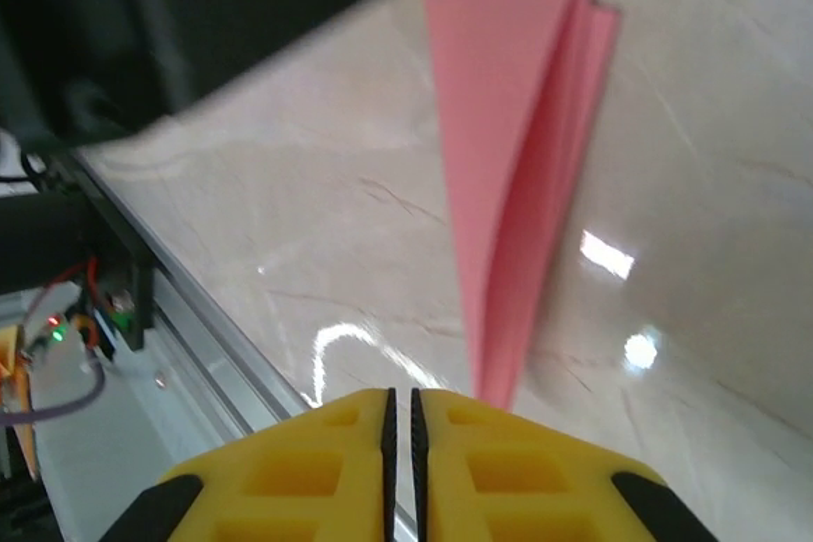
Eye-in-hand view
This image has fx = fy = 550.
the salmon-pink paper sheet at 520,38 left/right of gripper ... right
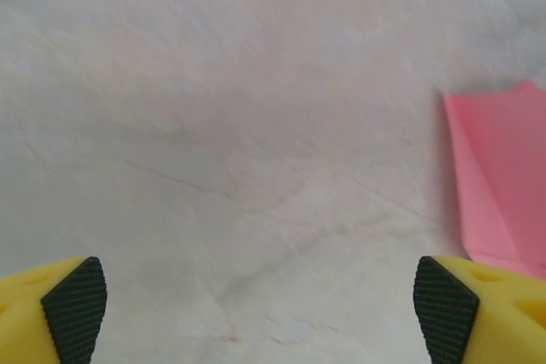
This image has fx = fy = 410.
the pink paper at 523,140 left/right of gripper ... right
